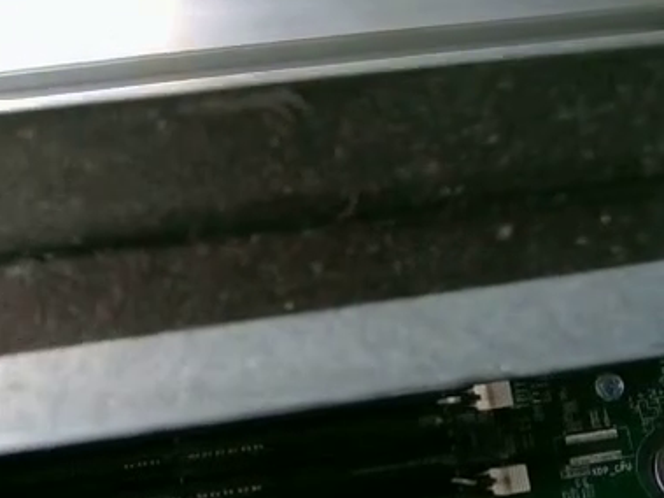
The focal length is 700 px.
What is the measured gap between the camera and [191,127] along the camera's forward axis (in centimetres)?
3.8

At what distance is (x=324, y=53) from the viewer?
23.4 cm

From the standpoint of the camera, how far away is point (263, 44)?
23.1 cm

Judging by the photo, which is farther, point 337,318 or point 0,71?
point 0,71

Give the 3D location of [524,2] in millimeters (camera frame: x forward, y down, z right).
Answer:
(249, -84, 65)

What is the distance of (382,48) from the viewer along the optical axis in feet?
0.780

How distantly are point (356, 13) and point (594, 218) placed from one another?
211 mm

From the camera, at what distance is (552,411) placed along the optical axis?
0.196 meters

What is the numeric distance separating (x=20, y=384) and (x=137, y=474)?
149mm

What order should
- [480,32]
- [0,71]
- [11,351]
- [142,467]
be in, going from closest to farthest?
[11,351], [142,467], [0,71], [480,32]

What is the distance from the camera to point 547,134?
0.042 metres

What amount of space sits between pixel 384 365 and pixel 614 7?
252mm

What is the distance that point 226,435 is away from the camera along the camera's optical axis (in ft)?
0.581

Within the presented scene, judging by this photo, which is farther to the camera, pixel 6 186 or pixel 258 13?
pixel 258 13

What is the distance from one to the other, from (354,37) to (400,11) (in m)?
0.019

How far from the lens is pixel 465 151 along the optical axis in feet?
0.133

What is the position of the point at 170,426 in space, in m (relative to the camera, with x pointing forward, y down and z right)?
(0.036, 0.010, -0.009)

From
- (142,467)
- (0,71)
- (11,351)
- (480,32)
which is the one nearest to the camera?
(11,351)

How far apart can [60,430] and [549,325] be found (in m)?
0.028

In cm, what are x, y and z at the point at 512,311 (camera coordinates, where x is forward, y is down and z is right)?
(4.1, 0.4, 1.0)

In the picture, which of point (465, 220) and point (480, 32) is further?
point (480, 32)

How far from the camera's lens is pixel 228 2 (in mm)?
232
